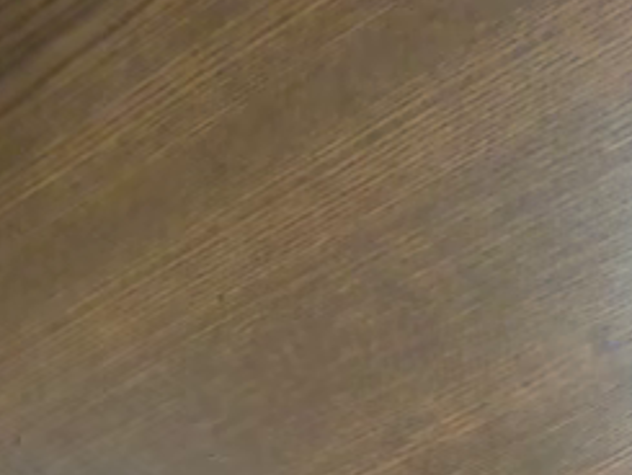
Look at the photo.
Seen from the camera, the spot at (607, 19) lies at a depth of 269 millimeters.
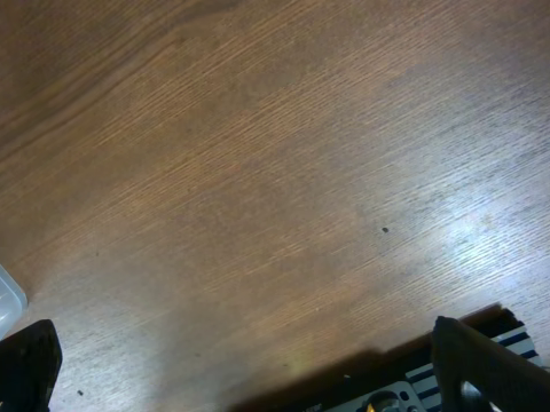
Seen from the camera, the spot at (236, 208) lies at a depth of 298 millimeters.
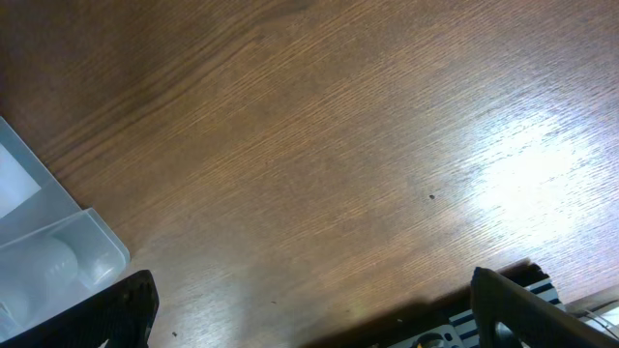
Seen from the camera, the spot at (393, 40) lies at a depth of 257 millimeters.
